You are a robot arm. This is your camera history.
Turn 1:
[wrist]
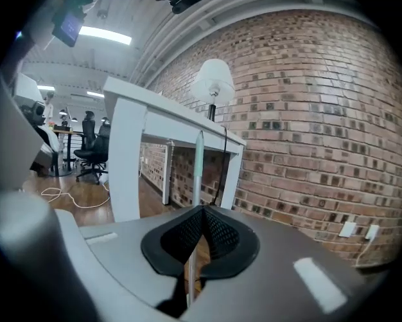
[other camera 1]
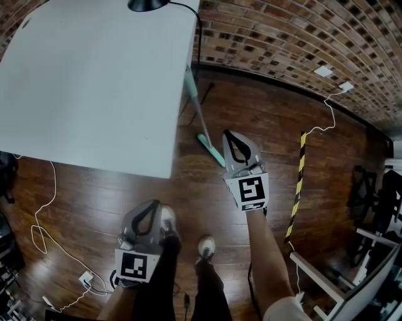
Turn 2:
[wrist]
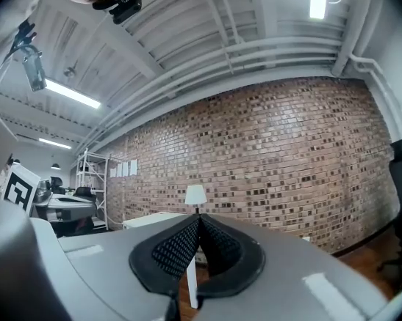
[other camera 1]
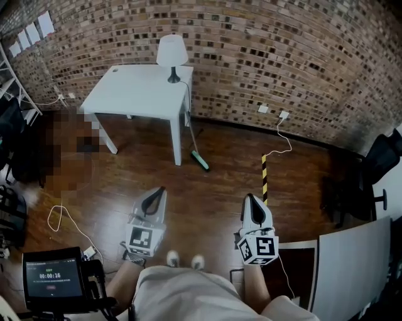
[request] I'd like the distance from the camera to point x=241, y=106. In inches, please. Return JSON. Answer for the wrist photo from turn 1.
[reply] {"value_in": 22.0}
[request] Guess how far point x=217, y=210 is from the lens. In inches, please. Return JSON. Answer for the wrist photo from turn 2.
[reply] {"value_in": 46.9}
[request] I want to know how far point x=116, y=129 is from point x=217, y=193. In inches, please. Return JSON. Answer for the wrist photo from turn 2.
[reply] {"value_in": 121.0}
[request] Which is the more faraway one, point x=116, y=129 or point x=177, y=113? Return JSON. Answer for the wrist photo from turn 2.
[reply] {"value": "point x=116, y=129"}
